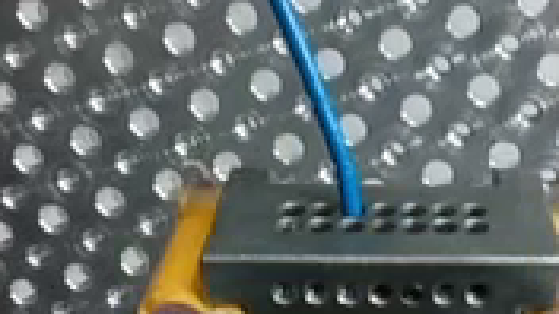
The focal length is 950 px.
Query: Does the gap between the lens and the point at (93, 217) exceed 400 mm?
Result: nope
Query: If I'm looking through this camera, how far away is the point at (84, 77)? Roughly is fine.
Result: Around 29 cm.
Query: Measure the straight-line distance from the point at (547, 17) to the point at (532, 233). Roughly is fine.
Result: 15 cm or so.
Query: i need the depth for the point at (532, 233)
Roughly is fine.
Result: About 11 cm from the camera.
